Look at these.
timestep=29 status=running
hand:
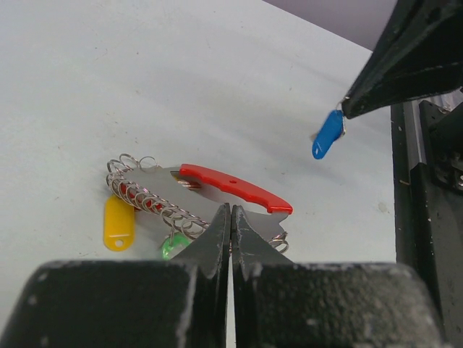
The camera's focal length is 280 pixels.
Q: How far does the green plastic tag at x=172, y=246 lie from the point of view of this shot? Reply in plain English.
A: It's 220 millimeters away.
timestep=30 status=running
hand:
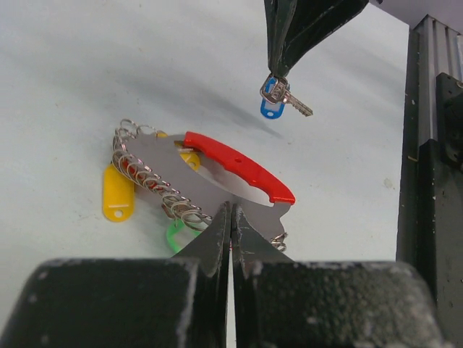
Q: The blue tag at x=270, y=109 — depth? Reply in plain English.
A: 269 millimeters, roughly.
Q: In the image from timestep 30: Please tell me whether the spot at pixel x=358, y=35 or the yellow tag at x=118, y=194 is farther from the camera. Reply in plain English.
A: The spot at pixel x=358, y=35 is the more distant one.
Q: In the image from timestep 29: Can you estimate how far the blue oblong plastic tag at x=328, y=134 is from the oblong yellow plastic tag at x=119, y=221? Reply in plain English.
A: That's roughly 190 millimeters.
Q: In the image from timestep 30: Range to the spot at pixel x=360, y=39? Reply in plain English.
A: Approximately 457 millimeters.
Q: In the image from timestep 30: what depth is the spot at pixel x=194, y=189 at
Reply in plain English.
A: About 199 millimeters.
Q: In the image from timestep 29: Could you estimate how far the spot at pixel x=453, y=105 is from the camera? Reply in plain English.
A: The camera is 515 millimeters from the spot at pixel x=453, y=105.
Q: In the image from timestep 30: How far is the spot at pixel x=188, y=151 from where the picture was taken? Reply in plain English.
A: About 247 millimeters from the camera.
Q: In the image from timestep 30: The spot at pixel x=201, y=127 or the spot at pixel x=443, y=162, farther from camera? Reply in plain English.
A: I'd go with the spot at pixel x=443, y=162.
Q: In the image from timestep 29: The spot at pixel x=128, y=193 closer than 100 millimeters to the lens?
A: no
